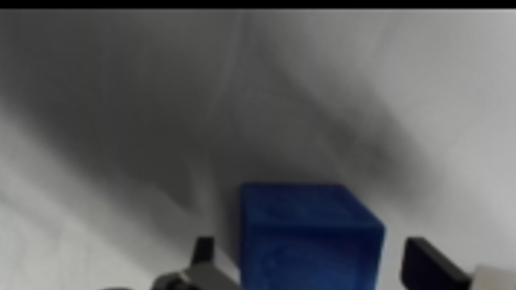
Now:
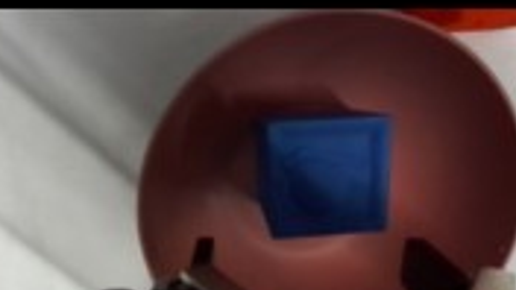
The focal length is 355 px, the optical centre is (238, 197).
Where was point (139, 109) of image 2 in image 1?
out of view
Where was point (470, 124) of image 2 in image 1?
out of view
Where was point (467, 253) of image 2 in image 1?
out of view
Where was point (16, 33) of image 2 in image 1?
out of view
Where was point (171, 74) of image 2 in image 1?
out of view
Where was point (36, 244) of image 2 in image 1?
out of view
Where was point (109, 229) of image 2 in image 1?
out of view
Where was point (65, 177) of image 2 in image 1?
out of view
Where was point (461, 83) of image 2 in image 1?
out of view
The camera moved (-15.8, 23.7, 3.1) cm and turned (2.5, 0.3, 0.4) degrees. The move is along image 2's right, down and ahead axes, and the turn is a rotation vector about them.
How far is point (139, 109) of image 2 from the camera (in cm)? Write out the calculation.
Same point in image 1: out of view, so can't triangulate
Depth ~ 19.7 cm
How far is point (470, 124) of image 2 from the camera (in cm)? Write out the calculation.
Same point in image 1: out of view, so can't triangulate
Depth ~ 16.5 cm
